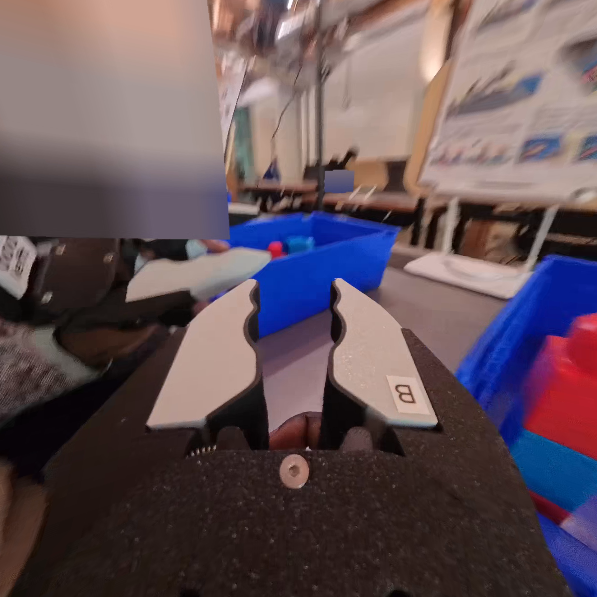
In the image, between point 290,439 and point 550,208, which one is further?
point 550,208

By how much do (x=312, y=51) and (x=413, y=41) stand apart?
175.2cm

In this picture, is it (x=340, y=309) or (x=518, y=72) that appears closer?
(x=340, y=309)

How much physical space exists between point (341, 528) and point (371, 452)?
0.049 ft

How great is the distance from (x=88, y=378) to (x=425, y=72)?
5.708 m

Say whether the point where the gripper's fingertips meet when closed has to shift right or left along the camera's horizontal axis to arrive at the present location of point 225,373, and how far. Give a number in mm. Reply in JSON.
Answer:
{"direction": "left", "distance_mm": 20}

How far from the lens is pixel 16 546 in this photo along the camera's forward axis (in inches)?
5.54

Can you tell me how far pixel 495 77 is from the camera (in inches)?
15.96

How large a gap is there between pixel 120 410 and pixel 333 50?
649.0cm

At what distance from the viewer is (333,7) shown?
2.975 meters

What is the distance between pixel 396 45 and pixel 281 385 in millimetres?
5824

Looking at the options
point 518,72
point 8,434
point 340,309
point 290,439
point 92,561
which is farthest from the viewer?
point 518,72

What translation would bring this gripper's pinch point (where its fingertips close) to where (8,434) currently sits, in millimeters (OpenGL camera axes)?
(-216, -111, -44)

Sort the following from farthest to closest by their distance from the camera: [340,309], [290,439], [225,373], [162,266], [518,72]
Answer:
[518,72]
[162,266]
[290,439]
[340,309]
[225,373]

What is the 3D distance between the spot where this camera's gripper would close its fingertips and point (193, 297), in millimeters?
67

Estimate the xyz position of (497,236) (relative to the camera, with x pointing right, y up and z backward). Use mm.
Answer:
(2807, 876, -3535)

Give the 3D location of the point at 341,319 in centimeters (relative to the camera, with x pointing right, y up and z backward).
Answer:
(1.7, -0.8, -9.8)

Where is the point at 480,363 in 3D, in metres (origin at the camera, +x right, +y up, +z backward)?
(0.109, -0.039, -0.150)

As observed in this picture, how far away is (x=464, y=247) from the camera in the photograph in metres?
2.466

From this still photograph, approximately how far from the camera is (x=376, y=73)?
14.286 ft

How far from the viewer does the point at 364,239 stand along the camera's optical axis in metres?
0.358

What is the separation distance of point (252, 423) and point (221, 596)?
0.132 feet

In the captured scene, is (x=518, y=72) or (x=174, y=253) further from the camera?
(x=518, y=72)

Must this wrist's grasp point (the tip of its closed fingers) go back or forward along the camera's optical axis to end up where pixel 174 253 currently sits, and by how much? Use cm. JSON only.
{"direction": "forward", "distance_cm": 4.9}

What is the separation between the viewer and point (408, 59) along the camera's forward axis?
396.2 cm

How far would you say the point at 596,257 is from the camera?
4.554ft

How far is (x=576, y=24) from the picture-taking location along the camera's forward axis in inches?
13.45
